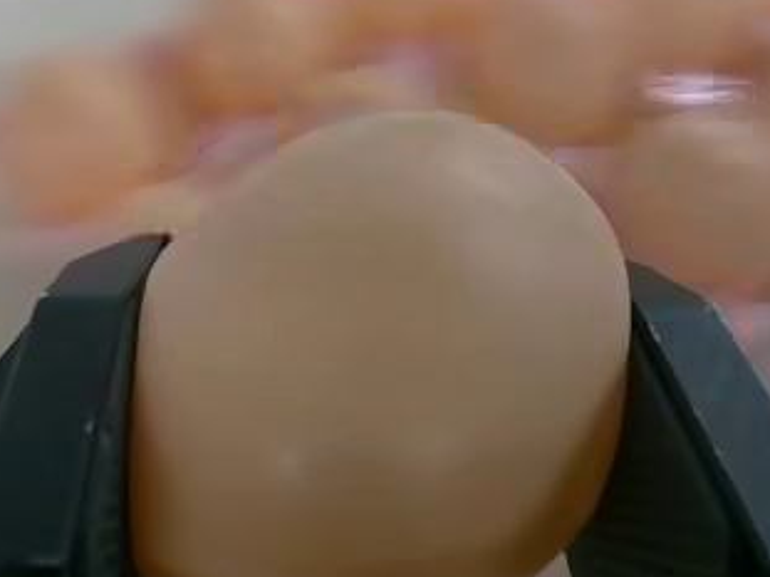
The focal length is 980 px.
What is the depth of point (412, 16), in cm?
22.2
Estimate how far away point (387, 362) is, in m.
0.068
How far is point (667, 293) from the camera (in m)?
0.080
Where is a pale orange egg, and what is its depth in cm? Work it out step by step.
Pixel: (377, 380)
Edge pixels: (138, 371), (622, 405)
Span in pixels = sqrt((622 - 138)**2 + (405 - 371)**2) = 485 px
Actual span ~ 3.6 cm
Depth = focal length * actual span / span in pixels = 980 * 3.6 / 485 = 7.3 cm
